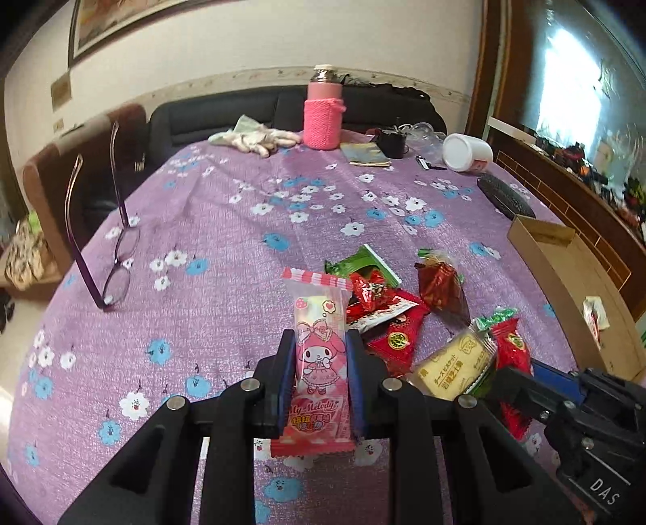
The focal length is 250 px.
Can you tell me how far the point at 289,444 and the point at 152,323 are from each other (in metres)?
0.16

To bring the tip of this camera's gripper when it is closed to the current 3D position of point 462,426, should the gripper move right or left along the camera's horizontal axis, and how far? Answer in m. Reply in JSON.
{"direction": "right", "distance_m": 0.042}

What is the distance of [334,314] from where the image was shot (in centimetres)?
11.8

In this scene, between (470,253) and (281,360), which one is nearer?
(281,360)

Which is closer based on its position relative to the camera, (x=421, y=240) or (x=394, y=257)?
(x=394, y=257)

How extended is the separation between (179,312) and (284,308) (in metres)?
0.09

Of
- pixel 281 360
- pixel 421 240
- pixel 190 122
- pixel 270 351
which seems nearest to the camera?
pixel 281 360

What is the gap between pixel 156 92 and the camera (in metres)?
1.06

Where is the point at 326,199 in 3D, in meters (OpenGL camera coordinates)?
(0.007, 0.096, -0.320)

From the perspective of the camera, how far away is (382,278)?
187 millimetres

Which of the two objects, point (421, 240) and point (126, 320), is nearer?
point (126, 320)

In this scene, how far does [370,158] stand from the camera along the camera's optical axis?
434mm

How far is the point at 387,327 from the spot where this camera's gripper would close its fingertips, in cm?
6.1

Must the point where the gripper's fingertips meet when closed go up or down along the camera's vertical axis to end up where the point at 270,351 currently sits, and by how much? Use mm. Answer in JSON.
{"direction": "down", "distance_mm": 22}

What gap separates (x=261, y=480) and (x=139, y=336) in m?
0.15

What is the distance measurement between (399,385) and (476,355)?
0.409ft

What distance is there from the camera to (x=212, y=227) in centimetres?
26.1

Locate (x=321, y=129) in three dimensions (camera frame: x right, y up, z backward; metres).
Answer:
(0.002, 0.285, -0.442)

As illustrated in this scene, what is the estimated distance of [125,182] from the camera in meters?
0.95

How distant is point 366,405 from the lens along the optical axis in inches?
2.83

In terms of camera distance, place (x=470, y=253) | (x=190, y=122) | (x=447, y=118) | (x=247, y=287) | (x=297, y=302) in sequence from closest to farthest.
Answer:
(x=297, y=302), (x=247, y=287), (x=470, y=253), (x=190, y=122), (x=447, y=118)

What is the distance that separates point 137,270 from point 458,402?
28.5 centimetres

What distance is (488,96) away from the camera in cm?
102.7

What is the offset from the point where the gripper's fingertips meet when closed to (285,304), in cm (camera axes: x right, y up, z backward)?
(-2.8, 0.9, -6.6)

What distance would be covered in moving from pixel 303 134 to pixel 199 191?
0.27 meters

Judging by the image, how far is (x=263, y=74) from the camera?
1154 millimetres

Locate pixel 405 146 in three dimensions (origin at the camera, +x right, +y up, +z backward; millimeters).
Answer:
(195, 290, -502)
